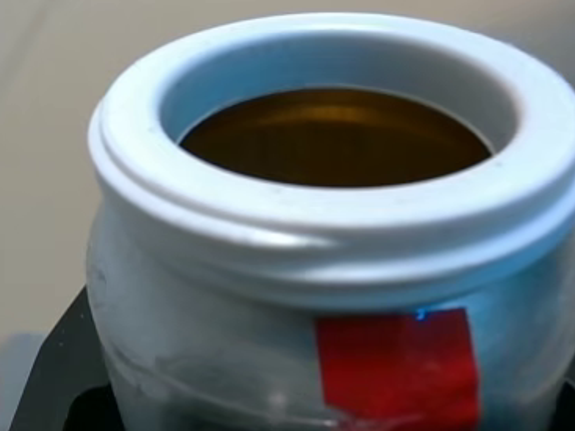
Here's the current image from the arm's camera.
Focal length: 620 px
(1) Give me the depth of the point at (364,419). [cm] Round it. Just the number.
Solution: 6
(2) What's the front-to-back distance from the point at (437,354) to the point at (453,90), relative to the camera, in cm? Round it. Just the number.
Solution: 2
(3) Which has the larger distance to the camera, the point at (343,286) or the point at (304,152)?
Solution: point at (304,152)
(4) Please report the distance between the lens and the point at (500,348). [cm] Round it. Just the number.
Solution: 7
